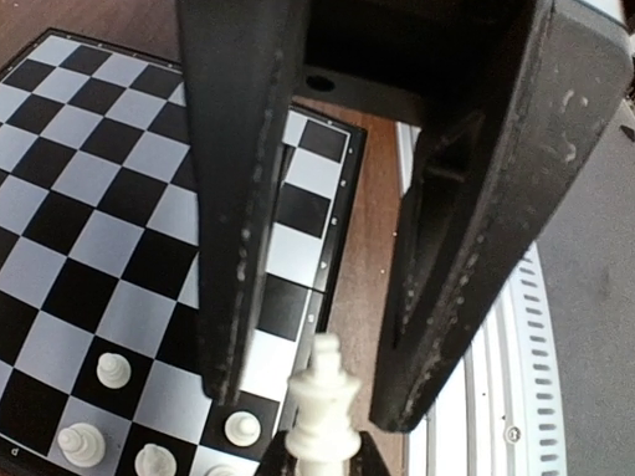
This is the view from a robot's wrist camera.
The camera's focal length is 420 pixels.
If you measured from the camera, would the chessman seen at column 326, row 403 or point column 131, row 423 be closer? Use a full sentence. In the comparison between the chessman seen at column 326, row 403 and point column 131, row 423, the closer to the camera is the chessman seen at column 326, row 403.
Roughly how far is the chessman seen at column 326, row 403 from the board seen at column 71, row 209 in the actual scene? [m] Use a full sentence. The segment joining the chessman seen at column 326, row 403 and the board seen at column 71, row 209 has a length of 0.196 m.
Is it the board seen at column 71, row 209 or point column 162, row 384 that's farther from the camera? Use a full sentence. Of the board seen at column 71, row 209 and point column 162, row 384, the more distant from the viewpoint is the board seen at column 71, row 209.
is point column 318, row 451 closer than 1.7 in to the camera nope
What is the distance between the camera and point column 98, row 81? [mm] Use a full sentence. The range from the camera to point column 98, row 81 is 252 mm.
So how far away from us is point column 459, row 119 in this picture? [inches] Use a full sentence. From the lens, point column 459, row 119 is about 3.0 in away.
